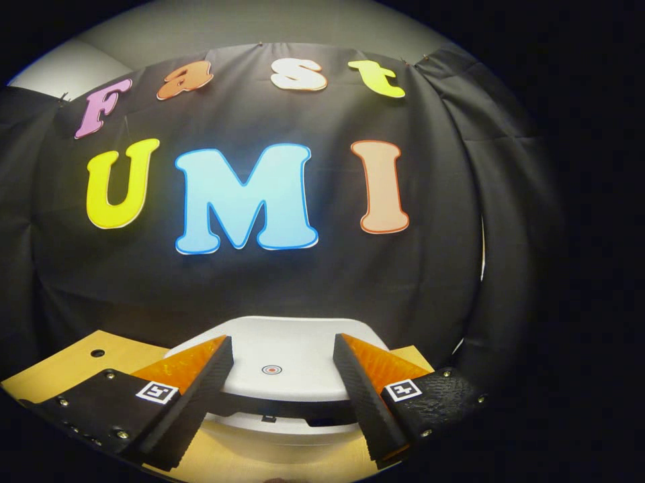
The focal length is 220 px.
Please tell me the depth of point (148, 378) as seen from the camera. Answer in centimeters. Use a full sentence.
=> The range from the camera to point (148, 378) is 5.4 cm.
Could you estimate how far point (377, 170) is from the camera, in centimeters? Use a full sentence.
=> The camera sees point (377, 170) at a depth of 54.1 cm.
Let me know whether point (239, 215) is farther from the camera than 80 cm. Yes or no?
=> no
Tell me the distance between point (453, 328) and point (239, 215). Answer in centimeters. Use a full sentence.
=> A straight line from point (453, 328) to point (239, 215) would be 81.8 cm long.
